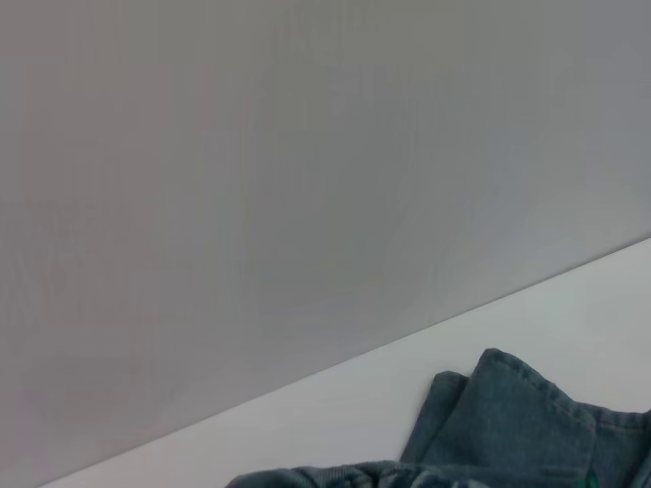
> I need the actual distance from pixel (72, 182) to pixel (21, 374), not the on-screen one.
133 millimetres
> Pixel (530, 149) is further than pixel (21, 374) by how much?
149 millimetres
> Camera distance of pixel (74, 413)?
426 millimetres
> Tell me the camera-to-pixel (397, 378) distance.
537 millimetres
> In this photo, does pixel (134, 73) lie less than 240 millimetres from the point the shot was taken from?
No
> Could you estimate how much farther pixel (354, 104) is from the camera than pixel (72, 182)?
73 millimetres
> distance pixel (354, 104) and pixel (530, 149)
199 millimetres
